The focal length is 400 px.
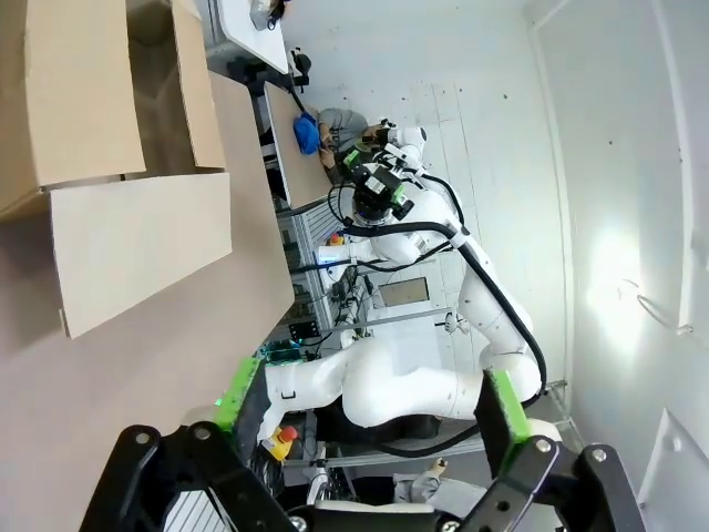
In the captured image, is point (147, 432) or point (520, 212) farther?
point (520, 212)

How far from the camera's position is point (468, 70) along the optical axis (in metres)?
2.958

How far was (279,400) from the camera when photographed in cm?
85.9

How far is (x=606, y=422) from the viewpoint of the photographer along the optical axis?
2.820m

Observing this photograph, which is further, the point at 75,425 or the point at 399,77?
the point at 399,77

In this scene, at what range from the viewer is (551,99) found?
2903 mm

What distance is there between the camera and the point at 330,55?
9.772 feet

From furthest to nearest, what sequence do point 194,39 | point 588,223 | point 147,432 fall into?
1. point 588,223
2. point 194,39
3. point 147,432

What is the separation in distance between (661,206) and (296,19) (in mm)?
3066

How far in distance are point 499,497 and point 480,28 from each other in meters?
3.636

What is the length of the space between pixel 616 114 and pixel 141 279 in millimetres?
2766

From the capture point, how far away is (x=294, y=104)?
6.461 ft

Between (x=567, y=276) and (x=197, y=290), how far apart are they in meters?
3.484

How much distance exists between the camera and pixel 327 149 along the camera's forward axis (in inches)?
96.31

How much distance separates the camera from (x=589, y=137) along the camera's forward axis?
2497 mm

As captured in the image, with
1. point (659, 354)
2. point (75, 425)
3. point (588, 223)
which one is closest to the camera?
point (75, 425)

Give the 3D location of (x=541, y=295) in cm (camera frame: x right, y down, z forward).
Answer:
(169.3, 21.2, 338.7)

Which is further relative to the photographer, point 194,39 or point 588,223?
point 588,223

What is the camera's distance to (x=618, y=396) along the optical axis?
8.497ft

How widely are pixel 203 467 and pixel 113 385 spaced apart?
1.306 ft

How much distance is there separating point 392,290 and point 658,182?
6.185 ft

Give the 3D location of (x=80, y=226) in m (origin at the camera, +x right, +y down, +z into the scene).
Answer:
(-0.225, -0.037, 0.274)

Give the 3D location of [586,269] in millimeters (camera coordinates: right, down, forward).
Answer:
(1932, -18, 2973)
